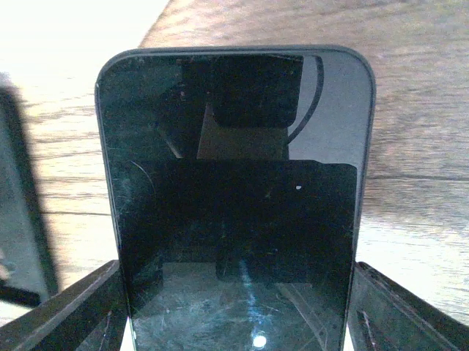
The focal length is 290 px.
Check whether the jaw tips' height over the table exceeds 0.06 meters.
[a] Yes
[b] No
b
